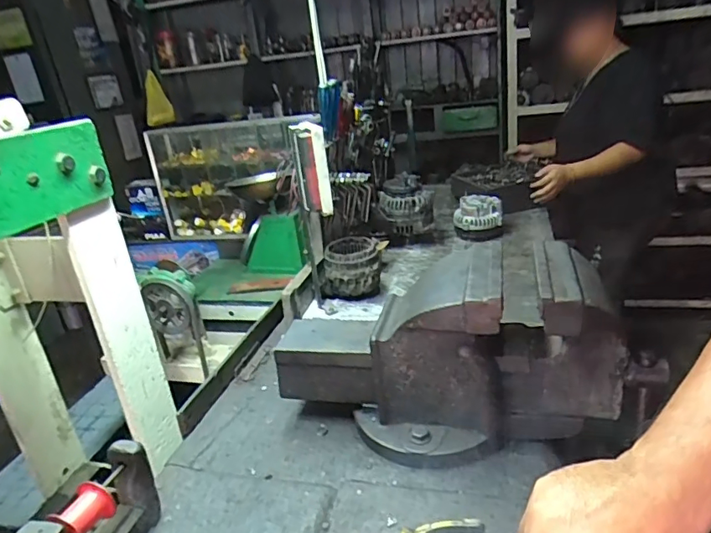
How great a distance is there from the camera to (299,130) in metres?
1.039

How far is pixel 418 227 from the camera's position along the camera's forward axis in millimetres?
1497

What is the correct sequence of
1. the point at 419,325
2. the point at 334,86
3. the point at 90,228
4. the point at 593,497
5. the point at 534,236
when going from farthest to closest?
the point at 534,236 > the point at 334,86 > the point at 90,228 > the point at 419,325 > the point at 593,497

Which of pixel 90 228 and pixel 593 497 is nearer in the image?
pixel 593 497

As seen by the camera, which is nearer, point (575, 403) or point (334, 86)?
point (575, 403)

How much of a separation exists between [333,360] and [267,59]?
7.657 ft

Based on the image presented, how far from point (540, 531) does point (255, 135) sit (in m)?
1.655

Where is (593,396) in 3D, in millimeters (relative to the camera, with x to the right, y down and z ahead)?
(337, 185, 727)

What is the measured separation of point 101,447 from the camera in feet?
5.357

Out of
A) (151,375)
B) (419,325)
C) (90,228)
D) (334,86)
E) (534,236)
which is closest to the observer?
(419,325)

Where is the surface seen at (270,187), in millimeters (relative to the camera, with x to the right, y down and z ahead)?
(-236, -219, 1421)

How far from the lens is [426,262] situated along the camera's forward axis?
144.9cm

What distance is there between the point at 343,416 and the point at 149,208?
1318 mm

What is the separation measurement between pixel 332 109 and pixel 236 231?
0.786m

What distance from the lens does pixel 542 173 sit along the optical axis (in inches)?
65.09

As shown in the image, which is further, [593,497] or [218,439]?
[218,439]

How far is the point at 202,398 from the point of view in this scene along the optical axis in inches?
36.69

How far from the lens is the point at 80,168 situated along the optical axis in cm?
78.6

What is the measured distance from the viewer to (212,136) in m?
1.912

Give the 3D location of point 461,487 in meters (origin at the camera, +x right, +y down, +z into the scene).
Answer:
(0.148, 0.309, 0.717)

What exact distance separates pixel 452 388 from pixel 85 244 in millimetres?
612

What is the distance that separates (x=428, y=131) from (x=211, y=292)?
5.469 ft

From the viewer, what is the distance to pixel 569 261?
0.723m
